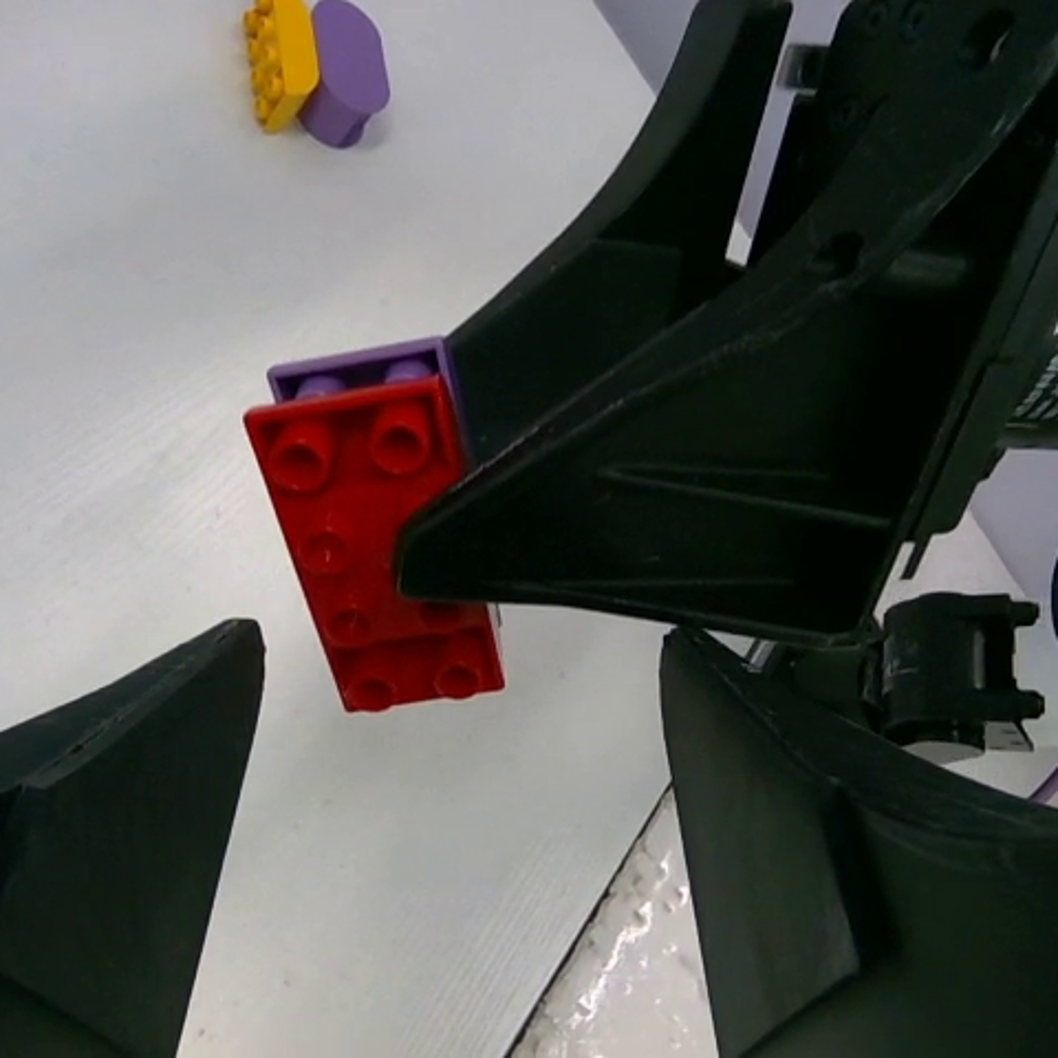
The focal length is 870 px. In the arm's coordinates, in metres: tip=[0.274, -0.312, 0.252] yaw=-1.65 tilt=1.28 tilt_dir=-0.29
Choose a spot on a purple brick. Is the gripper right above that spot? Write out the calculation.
Purple brick: at (351, 93)
Where the gripper would land: (437, 646)
Offset right in the image ≈ 0.050 m (as if seen from straight overhead; perspective puts the point's pixel left of the landing spot)
Offset up in the image ≈ 0.309 m
Image right, in the arm's axes = (cos(yaw), sin(yaw)) = (cos(-1.65), sin(-1.65)) = (-0.079, -0.997)
Image up, in the arm's axes = (-sin(yaw), cos(yaw)) = (0.997, -0.079)
Move = offset right · image right + offset up · image up = 0.050 · (-0.079, -0.997) + 0.309 · (0.997, -0.079) = (0.304, -0.074) m
Goal = tip + move = (0.274, -0.312) + (0.304, -0.074) = (0.578, -0.386) m
Length of the move = √(0.304² + (-0.074)²) = 0.313 m
Lined up (within 0.02 m)? 0.313 ≥ 0.02, so no
